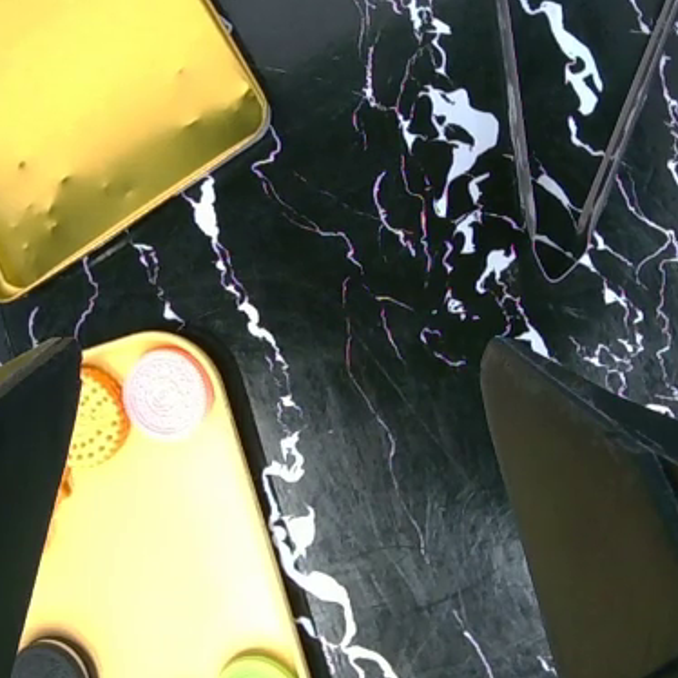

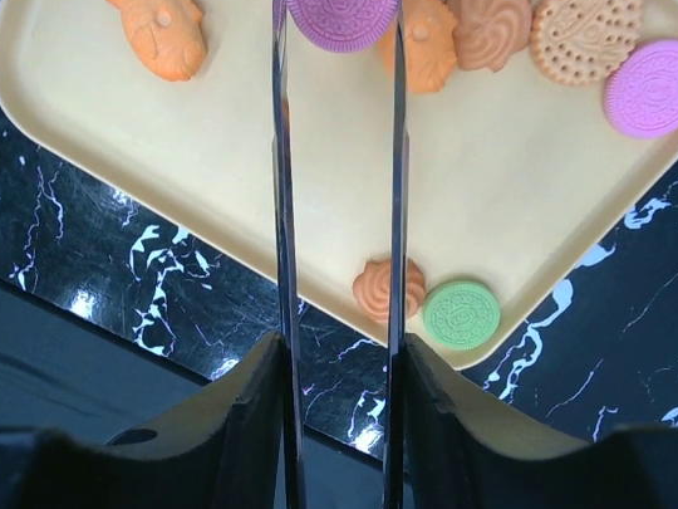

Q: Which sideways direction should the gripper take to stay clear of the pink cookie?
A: left
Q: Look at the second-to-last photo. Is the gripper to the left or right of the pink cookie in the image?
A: right
